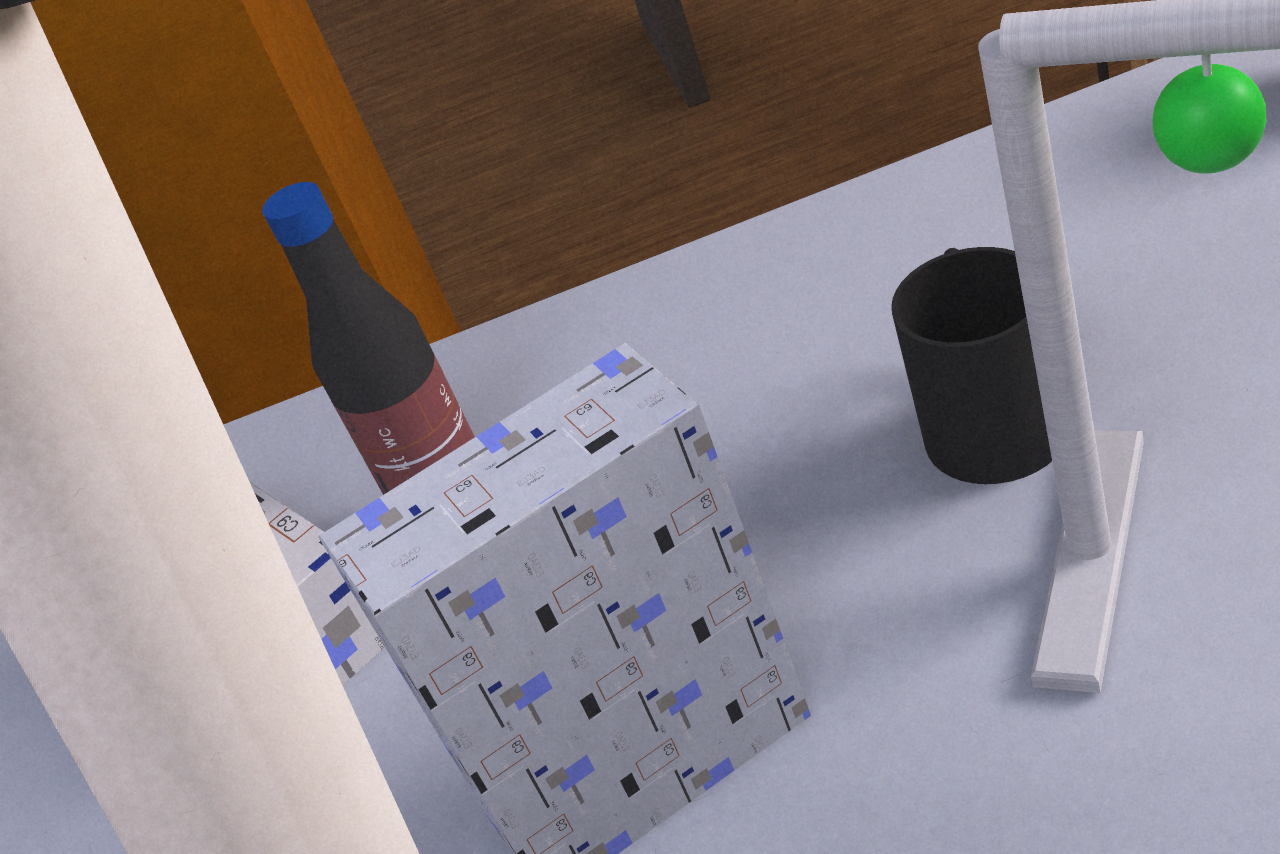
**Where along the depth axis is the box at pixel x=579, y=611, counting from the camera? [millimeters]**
666

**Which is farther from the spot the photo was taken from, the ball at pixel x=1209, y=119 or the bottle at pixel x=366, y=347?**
bottle

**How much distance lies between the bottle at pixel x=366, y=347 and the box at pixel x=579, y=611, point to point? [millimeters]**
236

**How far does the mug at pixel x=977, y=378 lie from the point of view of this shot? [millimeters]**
803

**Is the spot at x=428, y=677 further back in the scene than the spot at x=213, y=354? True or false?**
false

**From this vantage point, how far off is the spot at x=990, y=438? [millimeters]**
829

